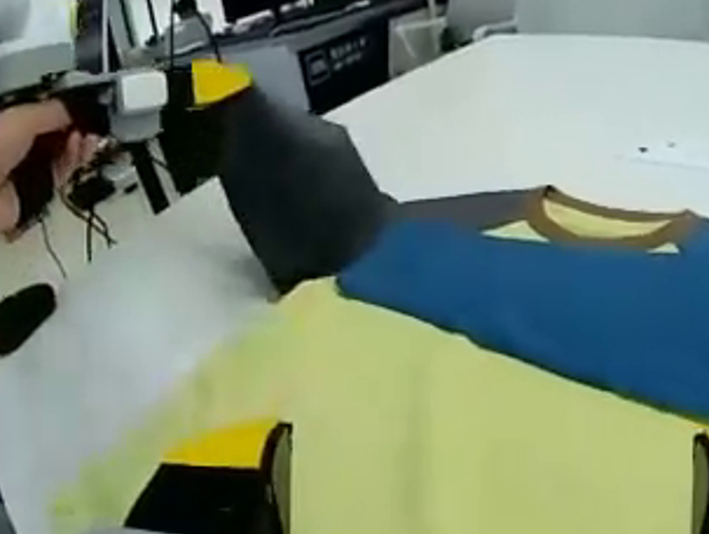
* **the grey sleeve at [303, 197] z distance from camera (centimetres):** 35
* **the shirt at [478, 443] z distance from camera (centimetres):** 22
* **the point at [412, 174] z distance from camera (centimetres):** 49
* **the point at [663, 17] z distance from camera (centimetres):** 85
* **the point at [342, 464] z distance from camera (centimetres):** 24
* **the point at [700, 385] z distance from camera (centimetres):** 20
